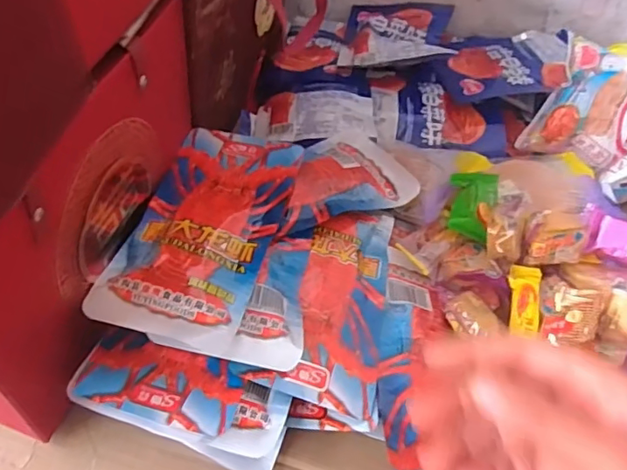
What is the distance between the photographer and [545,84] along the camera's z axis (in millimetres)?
584

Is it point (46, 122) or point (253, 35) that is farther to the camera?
point (253, 35)

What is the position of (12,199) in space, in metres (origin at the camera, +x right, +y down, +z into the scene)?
(-0.133, -0.016, 0.221)

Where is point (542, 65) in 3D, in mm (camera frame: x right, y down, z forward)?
(231, -174, 597)

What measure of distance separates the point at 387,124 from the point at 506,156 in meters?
0.118

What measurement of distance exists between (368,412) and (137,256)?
18.4 centimetres

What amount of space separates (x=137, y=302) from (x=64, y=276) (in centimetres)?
4.7

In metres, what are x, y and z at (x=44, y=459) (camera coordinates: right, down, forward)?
(-0.184, 0.154, 0.342)

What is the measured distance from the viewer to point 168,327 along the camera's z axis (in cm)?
31.7

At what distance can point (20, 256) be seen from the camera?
0.251 m

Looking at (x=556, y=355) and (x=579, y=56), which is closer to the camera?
(x=556, y=355)

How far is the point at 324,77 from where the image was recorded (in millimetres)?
576

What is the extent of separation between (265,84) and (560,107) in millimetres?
291

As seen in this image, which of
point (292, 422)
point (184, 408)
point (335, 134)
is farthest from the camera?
point (335, 134)

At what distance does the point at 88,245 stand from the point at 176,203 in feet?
0.274

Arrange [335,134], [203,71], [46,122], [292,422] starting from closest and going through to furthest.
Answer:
[46,122] < [292,422] < [203,71] < [335,134]

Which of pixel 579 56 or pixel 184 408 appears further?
pixel 579 56

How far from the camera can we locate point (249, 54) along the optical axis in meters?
0.541

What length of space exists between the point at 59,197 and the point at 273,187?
17.6 centimetres

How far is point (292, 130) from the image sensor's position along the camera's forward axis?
1.722 ft

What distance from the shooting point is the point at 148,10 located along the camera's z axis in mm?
316

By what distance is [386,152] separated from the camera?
0.500 metres

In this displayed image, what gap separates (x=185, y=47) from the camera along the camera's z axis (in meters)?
0.386
